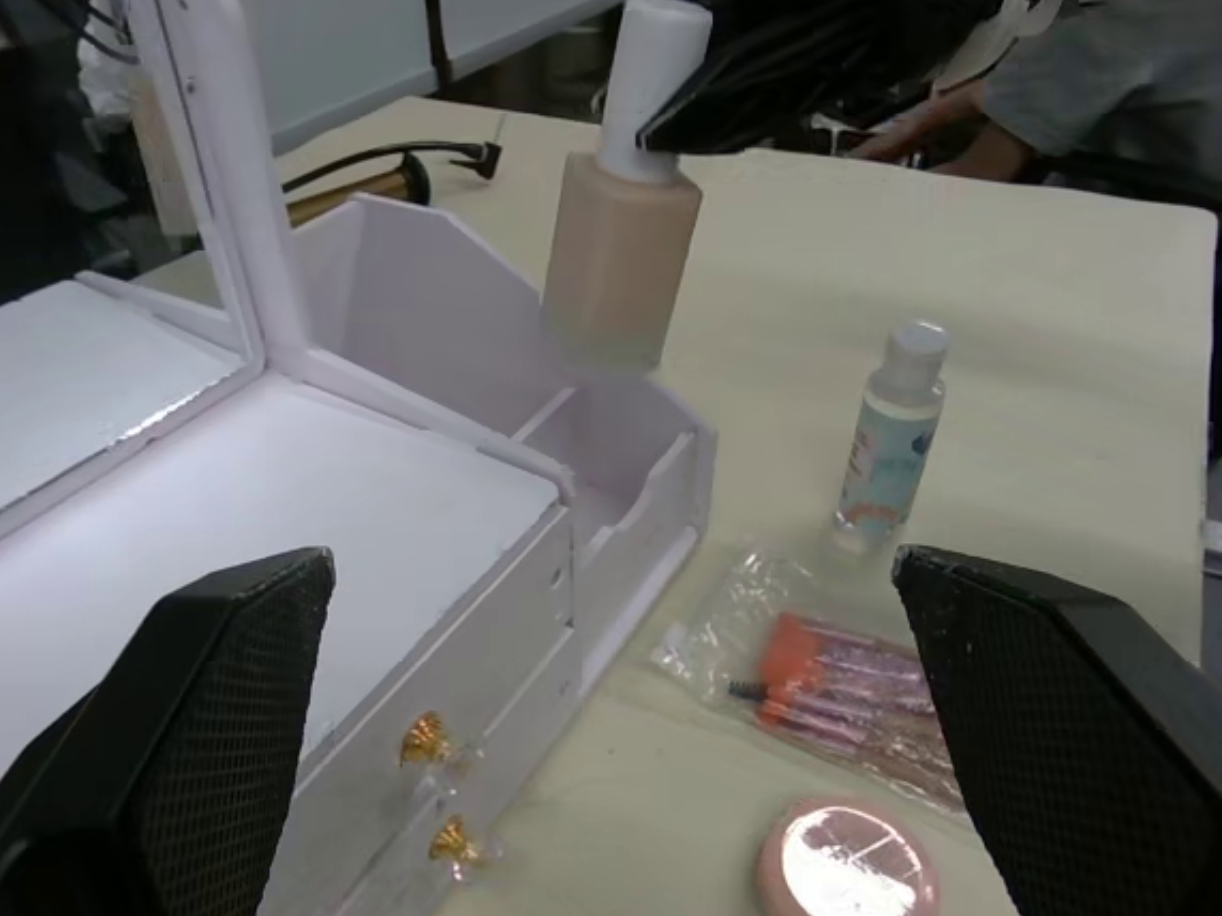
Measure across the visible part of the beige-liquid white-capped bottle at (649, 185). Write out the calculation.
Physical size ≈ 4.4 cm
Edges: (565, 171), (700, 194)
Size in the image = √((700 - 565)² + (194 - 171)²) = 137 px
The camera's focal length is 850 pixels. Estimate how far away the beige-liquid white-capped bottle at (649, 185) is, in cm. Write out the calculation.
Distance = focal length · physical size / size in the image = 850 · 4.4 / 137 = 27.3 cm
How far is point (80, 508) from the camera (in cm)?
24.8
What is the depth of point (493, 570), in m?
0.23
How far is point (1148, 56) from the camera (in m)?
0.87
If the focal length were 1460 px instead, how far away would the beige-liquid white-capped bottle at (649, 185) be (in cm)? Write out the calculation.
Distance = focal length · physical size / size in the image = 1460 · 4.4 / 137 = 46.9 cm
